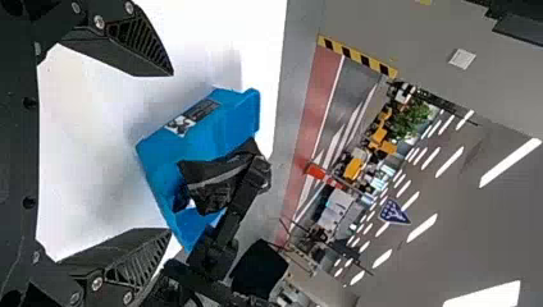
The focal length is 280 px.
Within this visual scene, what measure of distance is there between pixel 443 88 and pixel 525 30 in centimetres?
101.6

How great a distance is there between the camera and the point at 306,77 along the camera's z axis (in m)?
2.909

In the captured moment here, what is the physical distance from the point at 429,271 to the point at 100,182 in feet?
17.576

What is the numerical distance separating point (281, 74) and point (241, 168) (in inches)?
85.85

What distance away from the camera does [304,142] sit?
414.7 cm

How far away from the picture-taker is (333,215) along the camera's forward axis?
850.5cm

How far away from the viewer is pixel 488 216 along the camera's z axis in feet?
12.714

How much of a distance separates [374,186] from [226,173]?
31.954 feet

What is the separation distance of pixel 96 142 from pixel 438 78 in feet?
8.018

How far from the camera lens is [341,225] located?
9.062 metres

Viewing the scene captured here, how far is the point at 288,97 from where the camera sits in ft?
9.257

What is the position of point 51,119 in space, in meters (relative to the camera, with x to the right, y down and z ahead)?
(-0.237, -0.036, 0.296)

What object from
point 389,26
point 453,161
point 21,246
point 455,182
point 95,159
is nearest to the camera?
point 21,246

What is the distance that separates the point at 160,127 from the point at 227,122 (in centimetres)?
15.3

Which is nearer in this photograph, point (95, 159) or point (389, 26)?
point (95, 159)

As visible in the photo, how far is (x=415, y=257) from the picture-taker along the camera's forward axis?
5236mm

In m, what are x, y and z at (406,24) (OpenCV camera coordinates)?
(1.015, -0.964, 2.071)

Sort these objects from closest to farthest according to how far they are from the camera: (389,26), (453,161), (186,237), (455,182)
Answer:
(186,237) < (389,26) < (455,182) < (453,161)

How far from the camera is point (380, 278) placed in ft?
20.217

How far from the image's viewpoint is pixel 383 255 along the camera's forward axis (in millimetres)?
6632

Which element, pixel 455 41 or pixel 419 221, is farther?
pixel 419 221

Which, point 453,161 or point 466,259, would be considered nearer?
point 466,259

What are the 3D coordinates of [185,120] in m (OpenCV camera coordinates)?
(-0.134, -0.049, 0.427)
